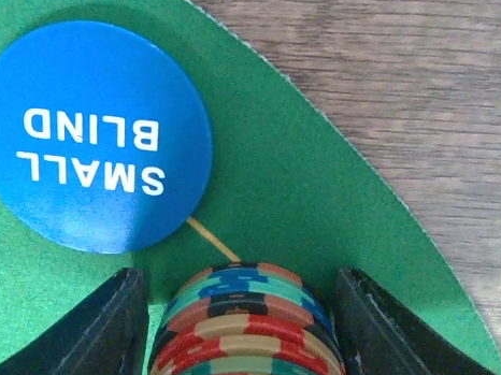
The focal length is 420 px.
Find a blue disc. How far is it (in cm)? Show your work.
Location: (94, 140)
Endpoints: (93, 22), (93, 250)
Size in pixels = 250 - 22 = 228 px
Real size: about 4.9 cm
Depth = focal length * real size / size in pixels = 420 * 4.9 / 228 = 9.0 cm
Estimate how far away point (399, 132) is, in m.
0.086
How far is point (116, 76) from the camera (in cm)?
8.1
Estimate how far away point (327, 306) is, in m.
0.097
